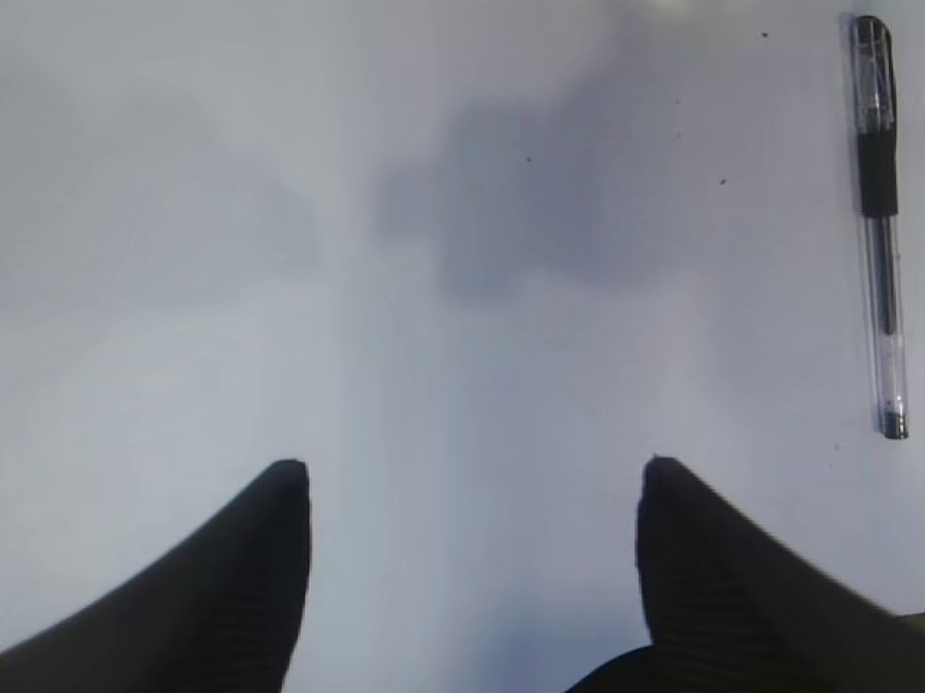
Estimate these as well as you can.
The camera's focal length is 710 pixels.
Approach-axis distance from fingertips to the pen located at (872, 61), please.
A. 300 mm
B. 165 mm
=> B
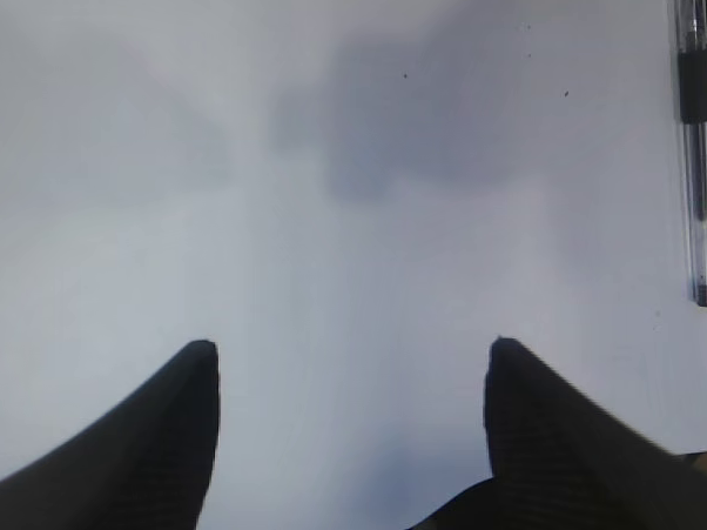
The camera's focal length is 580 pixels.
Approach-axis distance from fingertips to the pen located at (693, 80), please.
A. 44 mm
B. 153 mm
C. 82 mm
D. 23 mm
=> B
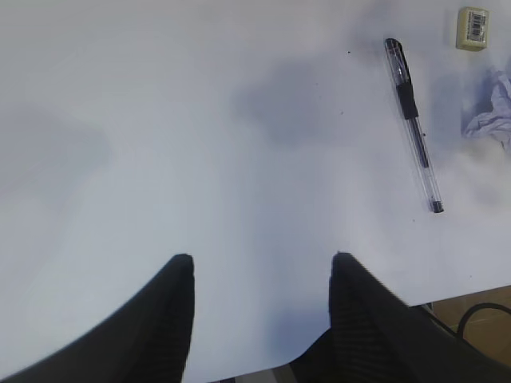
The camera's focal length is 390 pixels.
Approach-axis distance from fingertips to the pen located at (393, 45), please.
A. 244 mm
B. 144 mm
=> A
